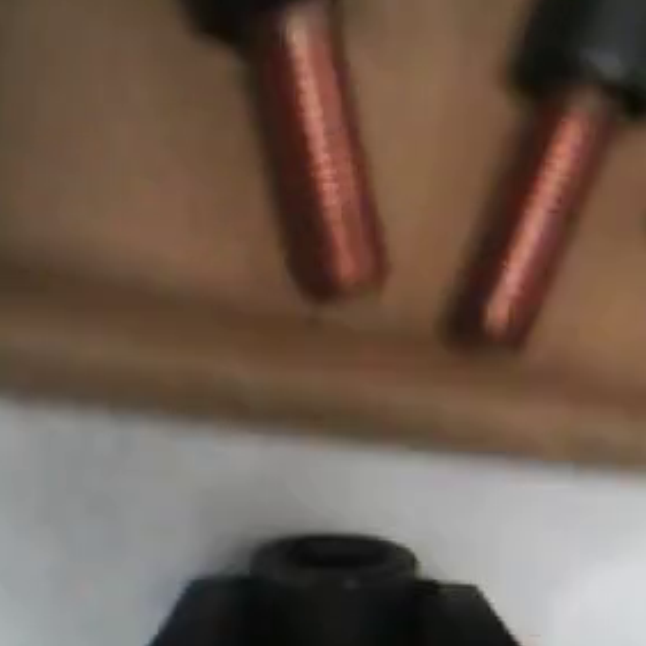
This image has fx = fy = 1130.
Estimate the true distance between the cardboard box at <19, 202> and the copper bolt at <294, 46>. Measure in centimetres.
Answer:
3.0 centimetres.
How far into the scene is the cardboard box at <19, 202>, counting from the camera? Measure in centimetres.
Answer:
11.0 centimetres.
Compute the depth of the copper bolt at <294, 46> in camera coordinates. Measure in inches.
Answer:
4.2 inches.
